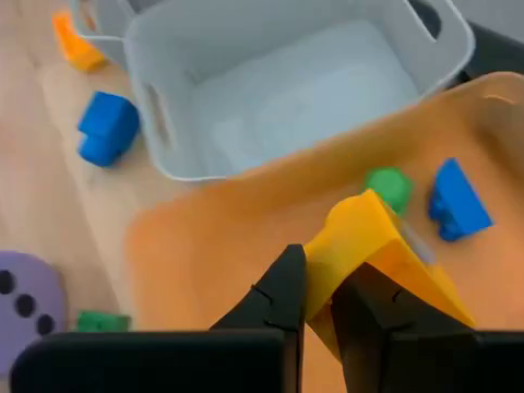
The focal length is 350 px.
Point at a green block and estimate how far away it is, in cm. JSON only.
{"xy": [389, 181], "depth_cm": 22.0}
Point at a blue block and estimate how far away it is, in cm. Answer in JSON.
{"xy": [456, 209], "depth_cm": 21.4}
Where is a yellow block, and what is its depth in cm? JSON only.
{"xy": [85, 58], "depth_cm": 33.5}
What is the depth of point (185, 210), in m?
0.264
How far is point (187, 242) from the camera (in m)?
0.276
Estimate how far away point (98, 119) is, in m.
0.289
